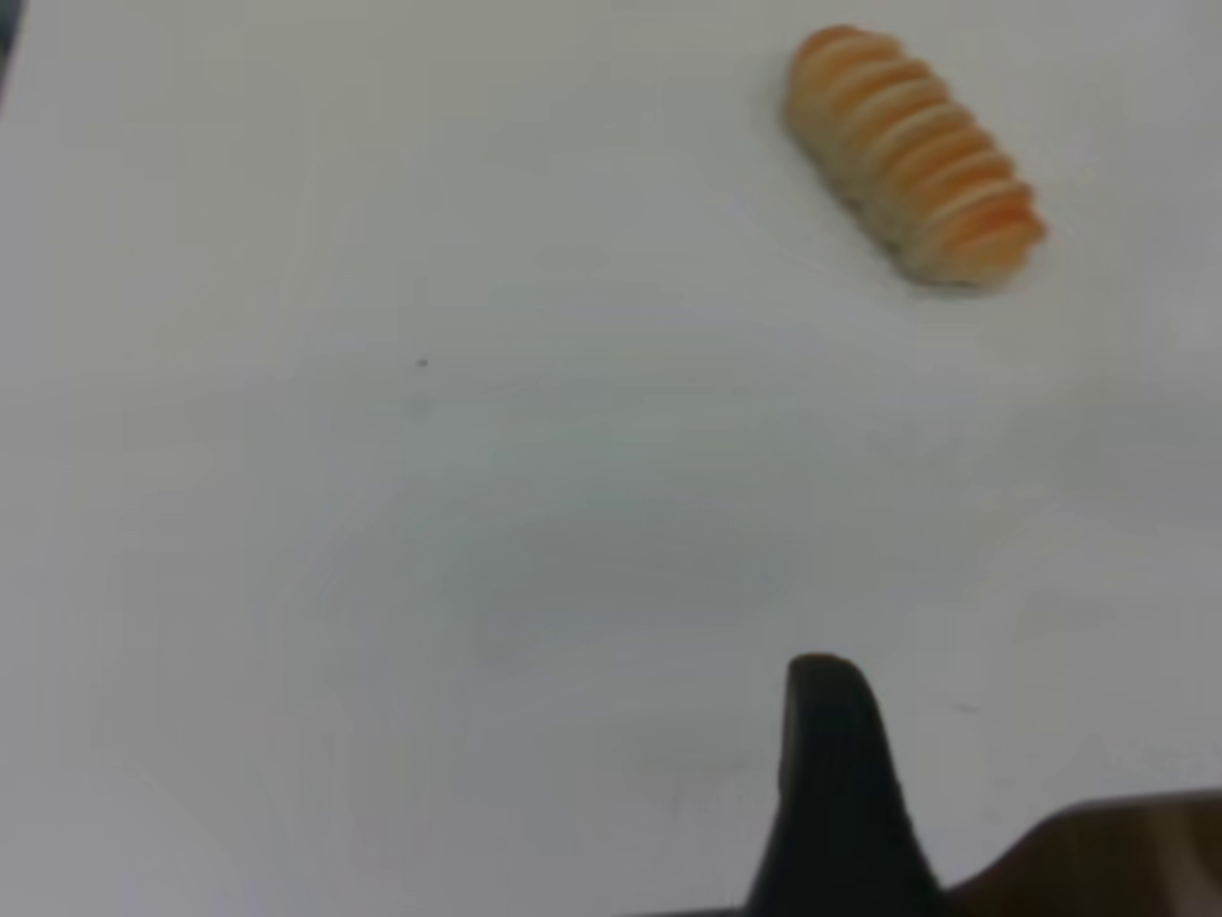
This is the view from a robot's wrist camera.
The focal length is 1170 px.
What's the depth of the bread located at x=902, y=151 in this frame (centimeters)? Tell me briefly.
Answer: The estimated depth of the bread located at x=902, y=151 from the camera is 49.7 cm.
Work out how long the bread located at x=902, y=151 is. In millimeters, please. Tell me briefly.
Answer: End to end, the bread located at x=902, y=151 spans about 144 mm.
